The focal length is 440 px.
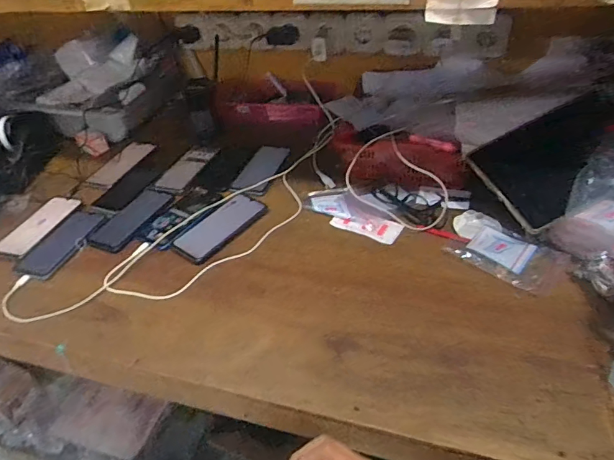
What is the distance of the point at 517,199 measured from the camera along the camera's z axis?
2.455 feet

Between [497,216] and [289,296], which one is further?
[497,216]

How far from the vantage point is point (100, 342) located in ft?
2.029

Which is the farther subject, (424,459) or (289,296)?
(289,296)

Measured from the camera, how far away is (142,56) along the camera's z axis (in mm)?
1044

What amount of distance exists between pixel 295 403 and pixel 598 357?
36.1 centimetres

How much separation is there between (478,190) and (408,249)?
15.6cm

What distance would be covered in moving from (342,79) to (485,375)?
635mm

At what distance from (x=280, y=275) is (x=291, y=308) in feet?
0.210

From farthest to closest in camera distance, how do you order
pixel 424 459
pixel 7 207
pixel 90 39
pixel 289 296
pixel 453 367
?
pixel 90 39, pixel 7 207, pixel 289 296, pixel 453 367, pixel 424 459

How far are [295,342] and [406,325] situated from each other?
0.498 feet

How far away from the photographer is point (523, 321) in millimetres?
577

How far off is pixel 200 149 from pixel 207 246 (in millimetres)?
321

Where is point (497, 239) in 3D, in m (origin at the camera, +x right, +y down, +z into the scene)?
(0.293, 0.014, 0.683)

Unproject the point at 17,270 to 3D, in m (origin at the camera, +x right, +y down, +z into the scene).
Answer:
(-0.484, 0.067, 0.741)

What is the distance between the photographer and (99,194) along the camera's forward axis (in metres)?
0.899

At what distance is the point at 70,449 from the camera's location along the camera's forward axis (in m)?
1.128

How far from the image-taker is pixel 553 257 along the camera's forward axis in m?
0.631

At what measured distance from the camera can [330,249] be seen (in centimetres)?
69.2

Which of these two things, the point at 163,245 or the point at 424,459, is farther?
the point at 163,245

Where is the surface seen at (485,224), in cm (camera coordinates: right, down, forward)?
(28.6, -0.8, 71.3)

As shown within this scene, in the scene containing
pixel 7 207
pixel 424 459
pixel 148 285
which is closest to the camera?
pixel 424 459

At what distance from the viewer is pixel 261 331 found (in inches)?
22.91
